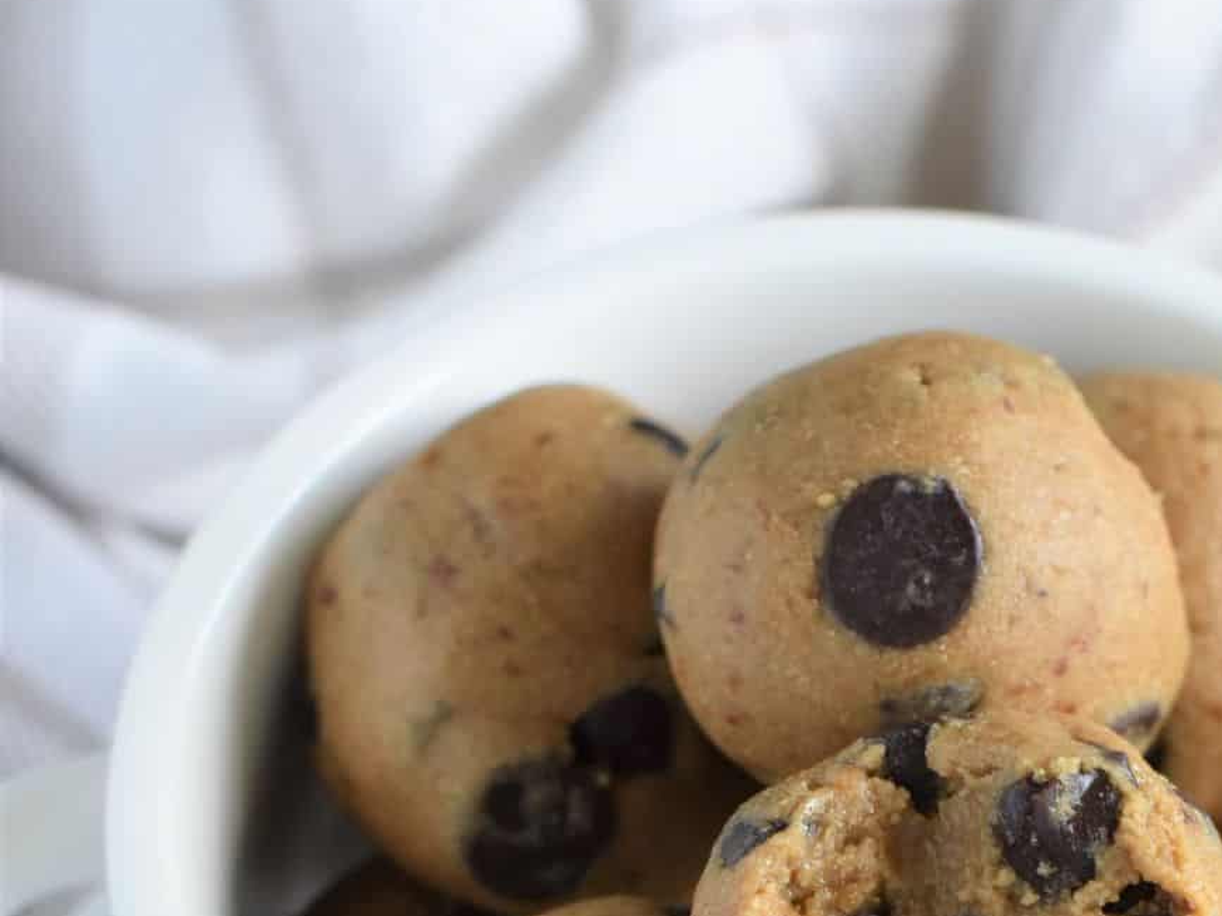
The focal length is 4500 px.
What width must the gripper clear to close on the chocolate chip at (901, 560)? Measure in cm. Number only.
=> 1.0
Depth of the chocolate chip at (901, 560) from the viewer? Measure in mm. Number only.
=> 299
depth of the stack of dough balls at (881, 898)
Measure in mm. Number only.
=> 291
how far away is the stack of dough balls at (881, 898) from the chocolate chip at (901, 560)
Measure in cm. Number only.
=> 2.4
